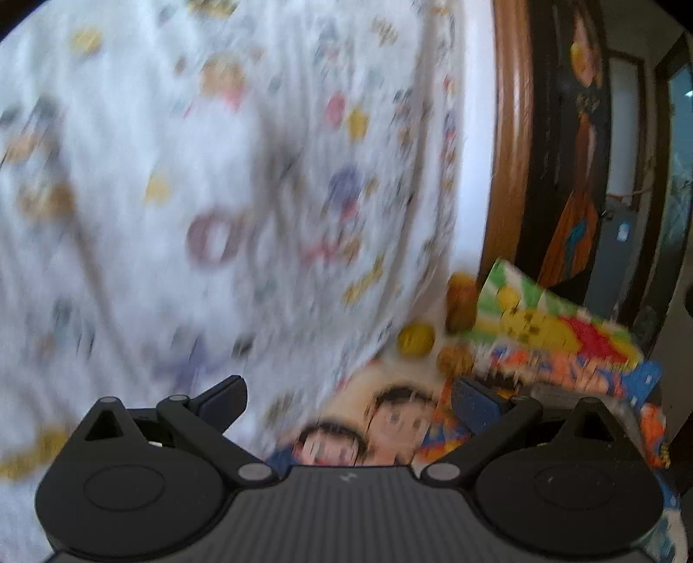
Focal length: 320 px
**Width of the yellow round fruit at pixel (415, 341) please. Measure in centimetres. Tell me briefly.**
Somewhere near 5.6 centimeters.

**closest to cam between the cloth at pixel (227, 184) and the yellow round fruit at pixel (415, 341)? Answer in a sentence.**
The closer one is the cloth.

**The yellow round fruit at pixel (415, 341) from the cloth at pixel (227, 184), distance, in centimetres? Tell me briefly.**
Estimated: 35.9 centimeters.

